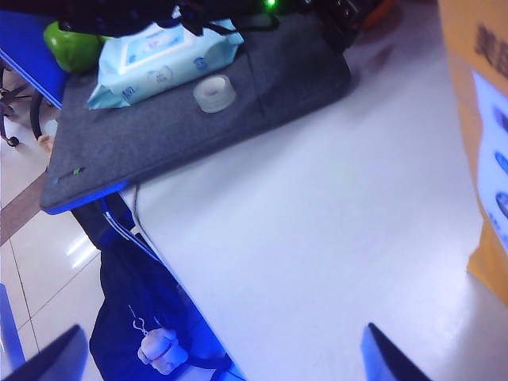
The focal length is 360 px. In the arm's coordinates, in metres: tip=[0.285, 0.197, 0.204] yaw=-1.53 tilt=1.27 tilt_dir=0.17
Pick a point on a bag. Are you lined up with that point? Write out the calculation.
Bag: pixel (486, 119)
Spot straight below the gripper: below the picture
Gap right in the picture ~ 0.079 m
Gap up in the picture ~ 0.053 m
Picture right, in the arm's axes = (cos(yaw), sin(yaw)) = (cos(-1.53), sin(-1.53)) = (0.041, -0.999)
Picture up, in the arm's axes = (-sin(yaw), cos(yaw)) = (0.999, 0.041)
Move = gap right * picture right + gap up * picture up = 0.079 * (0.041, -0.999) + 0.053 * (0.999, 0.041) = (0.056, -0.077) m
Target = tip + move = (0.285, 0.197) + (0.056, -0.077) = (0.341, 0.120) m
Distance to move = sqrt(0.056**2 + (-0.077)**2) = 0.095 m
Lined up (within 0.02 m)? 0.095 >= 0.02, so no
